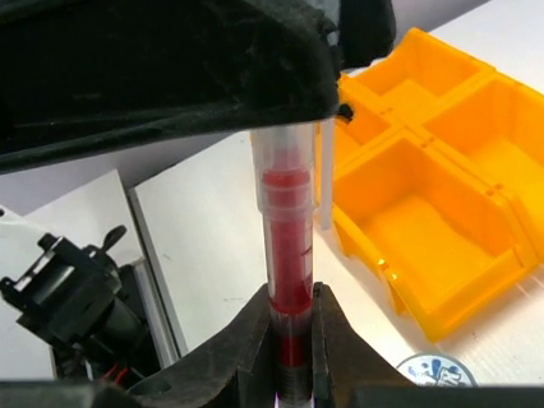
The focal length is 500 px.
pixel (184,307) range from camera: 53.9 cm.
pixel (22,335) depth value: 58.4 cm.
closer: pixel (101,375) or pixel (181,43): Pixel (181,43).
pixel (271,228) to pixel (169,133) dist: 2.7 cm.
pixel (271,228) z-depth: 9.8 cm.
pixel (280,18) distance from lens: 6.6 cm.
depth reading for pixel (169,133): 8.3 cm.
